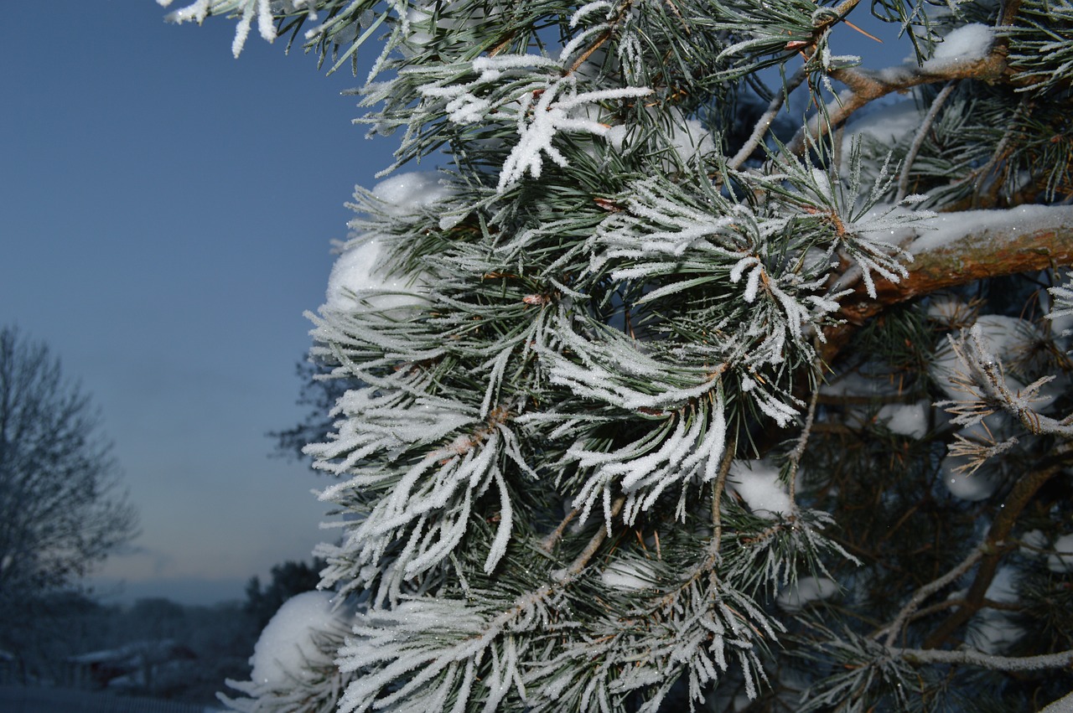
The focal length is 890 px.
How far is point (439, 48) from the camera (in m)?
0.753
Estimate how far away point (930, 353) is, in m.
1.194
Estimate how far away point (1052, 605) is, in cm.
125.1
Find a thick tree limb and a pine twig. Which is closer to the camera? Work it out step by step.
Thick tree limb: at (889, 84), depth ≈ 81.9 cm
Pine twig: at (920, 138), depth ≈ 92.9 cm
Comparison: 81.9 < 92.9
Answer: thick tree limb
